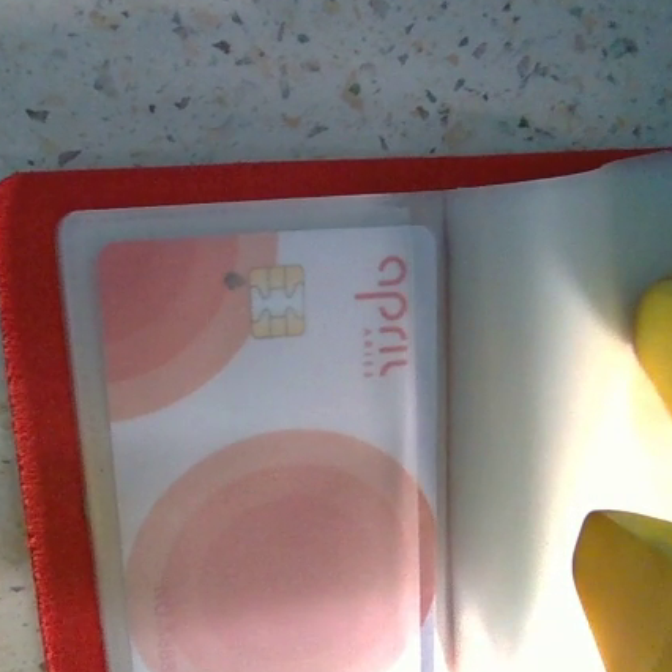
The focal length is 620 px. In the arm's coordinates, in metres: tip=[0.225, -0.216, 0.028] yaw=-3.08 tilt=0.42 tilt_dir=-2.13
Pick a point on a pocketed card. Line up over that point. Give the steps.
Pocketed card: at (268, 459)
Where the gripper would land: (256, 517)
Gap right in the image ≈ 0.003 m
Gap up in the image ≈ 0.009 m
Image right, in the arm's axes = (cos(yaw), sin(yaw)) = (cos(-3.08), sin(-3.08)) = (-0.998, -0.062)
Image up, in the arm's axes = (-sin(yaw), cos(yaw)) = (0.062, -0.998)
Move = gap right · image right + gap up · image up = 0.003 · (-0.998, -0.062) + 0.009 · (0.062, -0.998) = (-0.002, -0.009) m
Target = tip + move = (0.225, -0.216) + (-0.002, -0.009) = (0.223, -0.225) m
Length of the move = √((-0.002)² + (-0.009)²) = 0.009 m
Lined up to begin with (within 0.02 m)? 0.009 < 0.02, so yes
